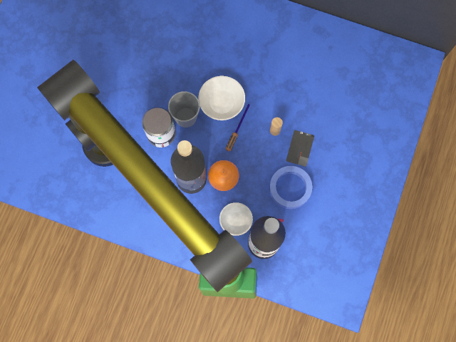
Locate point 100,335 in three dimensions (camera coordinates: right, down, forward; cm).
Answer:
(-41.5, 53.6, 219.8)

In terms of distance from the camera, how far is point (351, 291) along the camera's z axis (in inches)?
64.27

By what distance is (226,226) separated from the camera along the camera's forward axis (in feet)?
5.442

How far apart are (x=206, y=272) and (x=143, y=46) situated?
30.30 inches

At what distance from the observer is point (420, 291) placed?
2235 mm

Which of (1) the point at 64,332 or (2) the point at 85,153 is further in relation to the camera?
(1) the point at 64,332

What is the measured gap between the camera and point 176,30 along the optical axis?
178.7 cm

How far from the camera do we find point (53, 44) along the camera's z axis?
177.6 centimetres

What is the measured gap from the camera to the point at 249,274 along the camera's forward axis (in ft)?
4.612

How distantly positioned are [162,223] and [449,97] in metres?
1.256

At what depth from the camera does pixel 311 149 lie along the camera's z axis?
1713mm

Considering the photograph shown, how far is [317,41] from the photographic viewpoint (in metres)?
1.782

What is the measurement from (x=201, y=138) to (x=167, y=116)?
138 mm

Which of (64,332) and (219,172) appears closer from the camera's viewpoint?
(219,172)

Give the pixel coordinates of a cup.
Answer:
[184,108]

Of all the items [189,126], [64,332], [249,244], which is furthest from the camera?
[64,332]

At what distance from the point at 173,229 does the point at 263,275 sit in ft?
1.447

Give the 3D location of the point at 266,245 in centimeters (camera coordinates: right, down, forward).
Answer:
(8.4, 16.1, 145.2)
